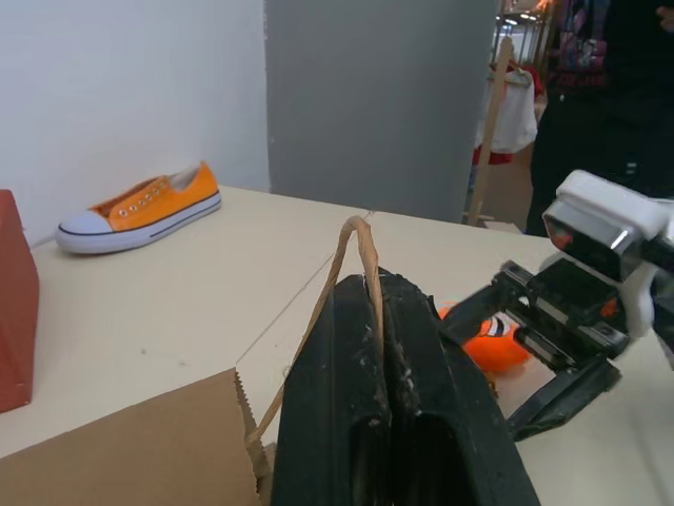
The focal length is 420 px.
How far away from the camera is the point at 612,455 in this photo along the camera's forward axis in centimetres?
29.4

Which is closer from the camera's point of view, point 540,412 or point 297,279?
point 540,412

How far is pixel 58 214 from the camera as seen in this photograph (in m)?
0.58

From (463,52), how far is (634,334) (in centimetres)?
84.7

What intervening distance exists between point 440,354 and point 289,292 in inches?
16.58

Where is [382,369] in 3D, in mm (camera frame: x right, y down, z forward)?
(7, 17, 62)

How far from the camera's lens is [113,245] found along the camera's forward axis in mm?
535

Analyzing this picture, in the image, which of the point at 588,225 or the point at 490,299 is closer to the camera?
the point at 588,225

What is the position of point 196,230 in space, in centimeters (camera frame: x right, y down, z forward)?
(-21.1, -3.8, 62.1)

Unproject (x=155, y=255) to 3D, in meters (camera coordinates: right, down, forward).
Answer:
(-0.242, 0.000, 0.550)

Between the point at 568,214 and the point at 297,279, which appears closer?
the point at 568,214

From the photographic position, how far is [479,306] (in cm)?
23.6

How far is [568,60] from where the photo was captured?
2.906 ft

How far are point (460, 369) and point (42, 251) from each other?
635mm

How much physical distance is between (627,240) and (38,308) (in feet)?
1.70

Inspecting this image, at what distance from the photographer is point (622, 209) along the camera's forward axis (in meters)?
0.17

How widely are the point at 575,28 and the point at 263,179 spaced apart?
0.76 meters

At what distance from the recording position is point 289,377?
0.07 m

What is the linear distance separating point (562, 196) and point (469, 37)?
849mm

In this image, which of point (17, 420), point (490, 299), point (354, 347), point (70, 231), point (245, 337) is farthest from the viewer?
point (70, 231)

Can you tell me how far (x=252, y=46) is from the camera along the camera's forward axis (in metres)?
0.87

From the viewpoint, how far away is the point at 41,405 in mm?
330

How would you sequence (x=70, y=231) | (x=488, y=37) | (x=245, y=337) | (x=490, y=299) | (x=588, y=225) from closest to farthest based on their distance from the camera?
(x=588, y=225) → (x=490, y=299) → (x=245, y=337) → (x=70, y=231) → (x=488, y=37)
